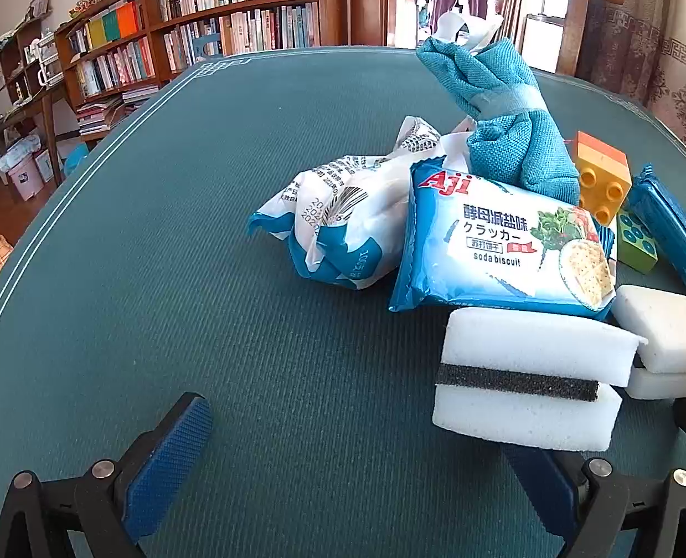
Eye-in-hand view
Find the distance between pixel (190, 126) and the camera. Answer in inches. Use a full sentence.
Pixel (190, 126) appears at a camera distance of 10.6 inches.
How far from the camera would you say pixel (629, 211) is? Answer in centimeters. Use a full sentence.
The depth of pixel (629, 211) is 15.6 centimeters.
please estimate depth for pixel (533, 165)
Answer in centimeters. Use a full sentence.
The distance from the camera to pixel (533, 165) is 10.8 centimeters.
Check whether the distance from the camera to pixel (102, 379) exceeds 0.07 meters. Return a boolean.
true
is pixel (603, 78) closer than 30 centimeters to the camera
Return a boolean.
false
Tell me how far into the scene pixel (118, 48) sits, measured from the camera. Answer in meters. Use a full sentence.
From the viewpoint of this photo, pixel (118, 48) is 1.123 meters away.
